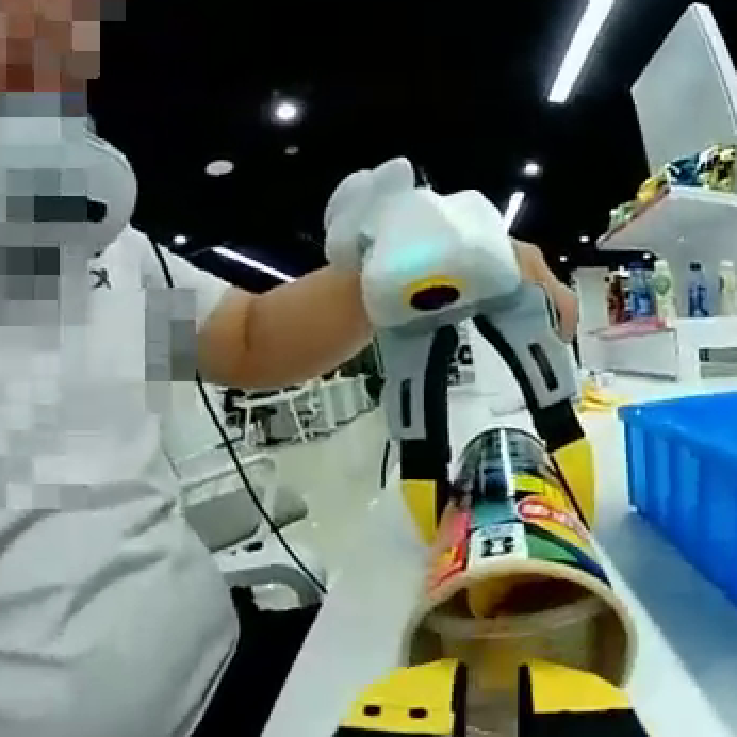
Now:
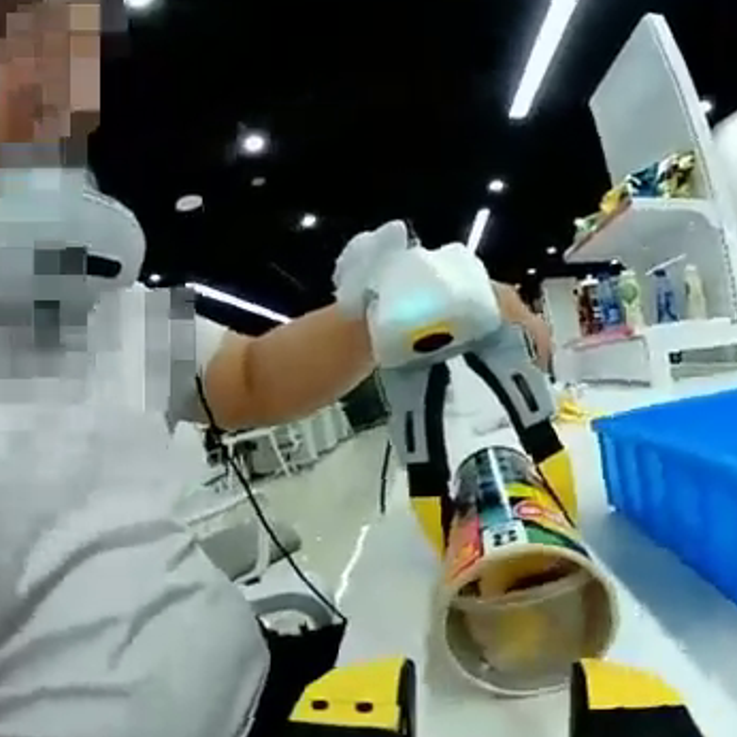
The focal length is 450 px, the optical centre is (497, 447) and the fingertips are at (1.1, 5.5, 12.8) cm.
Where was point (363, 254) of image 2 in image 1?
[358, 194]
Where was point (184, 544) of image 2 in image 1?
[154, 508]
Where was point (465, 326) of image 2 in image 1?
[474, 281]
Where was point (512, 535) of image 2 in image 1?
[507, 544]
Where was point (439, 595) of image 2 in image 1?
[420, 597]
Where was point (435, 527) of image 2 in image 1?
[426, 514]
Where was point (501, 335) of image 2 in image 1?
[519, 297]
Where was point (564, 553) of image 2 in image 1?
[569, 574]
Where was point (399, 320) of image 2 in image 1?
[396, 270]
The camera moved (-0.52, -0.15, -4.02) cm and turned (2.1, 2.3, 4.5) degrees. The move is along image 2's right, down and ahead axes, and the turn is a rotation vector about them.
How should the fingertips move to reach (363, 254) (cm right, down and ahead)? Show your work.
Same point in image 1: (358, 194)
Lens distortion: too large to triangulate
Depth by eye: about 21.8 cm
Right of the camera: about -7.2 cm
Down from the camera: about -10.4 cm
From the fingertips = (right, down, depth) - fingertips = (-7.2, -10.4, 21.8) - (1.1, 5.5, 12.8) = (-8.3, -15.9, 9.0) cm
Between the fingers? no
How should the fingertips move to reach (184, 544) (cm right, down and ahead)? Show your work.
Same point in image 1: (154, 508)
Lens distortion: too large to triangulate
Depth by eye: about 25.6 cm
Right of the camera: about -22.2 cm
Down from the camera: about 6.8 cm
From the fingertips = (right, down, depth) - fingertips = (-22.2, 6.8, 25.6) - (1.1, 5.5, 12.8) = (-23.3, 1.3, 12.8) cm
Between the fingers? no
